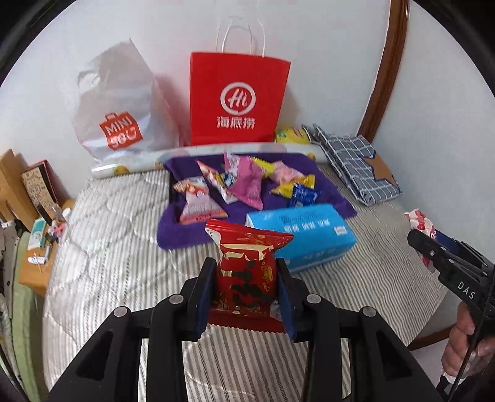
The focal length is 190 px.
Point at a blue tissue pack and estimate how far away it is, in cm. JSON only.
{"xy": [324, 236], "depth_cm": 24.8}
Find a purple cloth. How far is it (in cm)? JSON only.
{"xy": [174, 235], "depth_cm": 26.0}
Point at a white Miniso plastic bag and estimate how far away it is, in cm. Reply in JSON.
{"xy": [121, 116], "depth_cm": 30.2}
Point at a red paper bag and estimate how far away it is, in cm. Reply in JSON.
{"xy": [236, 92], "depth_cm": 37.8}
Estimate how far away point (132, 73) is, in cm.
24.9
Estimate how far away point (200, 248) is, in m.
0.280
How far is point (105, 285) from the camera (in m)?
0.210
